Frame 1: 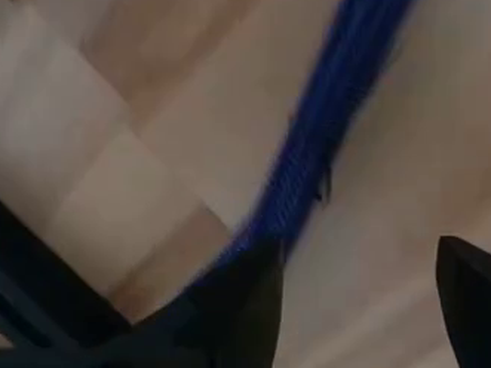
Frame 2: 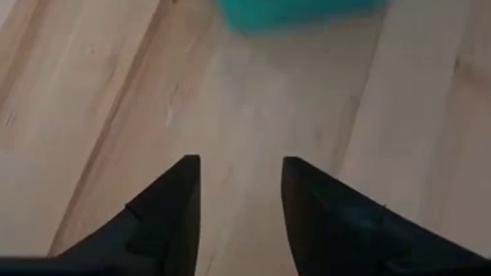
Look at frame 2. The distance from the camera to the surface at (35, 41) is 256 millimeters.
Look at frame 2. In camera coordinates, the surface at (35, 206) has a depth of 241 millimeters.
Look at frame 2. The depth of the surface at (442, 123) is 279 millimeters.
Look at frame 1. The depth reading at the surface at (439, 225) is 127 millimeters.
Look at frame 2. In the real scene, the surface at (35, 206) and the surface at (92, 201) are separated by 34 millimeters, point to point.
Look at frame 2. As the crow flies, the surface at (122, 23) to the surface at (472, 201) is 246 millimeters.
